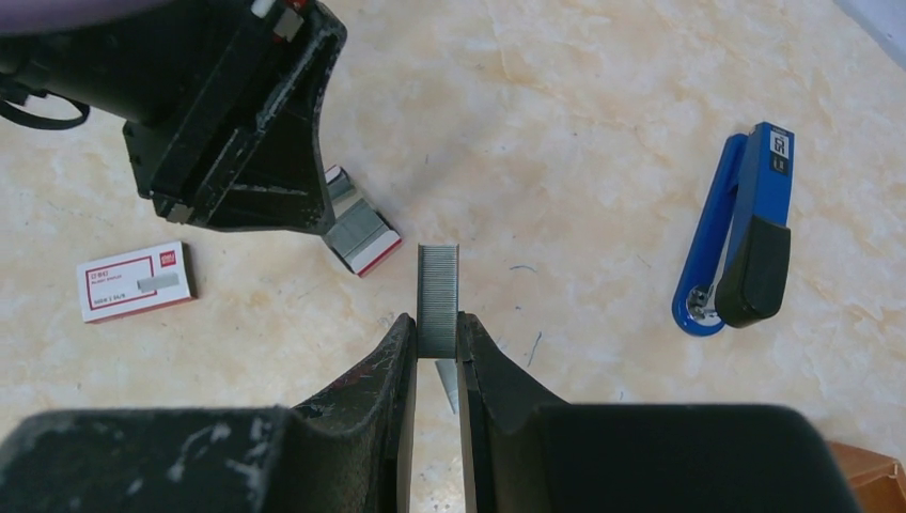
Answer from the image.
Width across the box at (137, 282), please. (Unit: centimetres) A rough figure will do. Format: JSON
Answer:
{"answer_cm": 4}
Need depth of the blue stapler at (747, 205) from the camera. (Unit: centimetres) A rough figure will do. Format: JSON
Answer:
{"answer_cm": 29}
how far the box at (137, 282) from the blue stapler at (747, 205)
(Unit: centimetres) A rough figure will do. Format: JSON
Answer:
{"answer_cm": 40}
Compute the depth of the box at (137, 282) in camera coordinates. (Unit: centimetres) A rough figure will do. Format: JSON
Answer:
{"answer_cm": 30}
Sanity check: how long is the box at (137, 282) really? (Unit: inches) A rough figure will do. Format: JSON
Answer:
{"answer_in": 3}
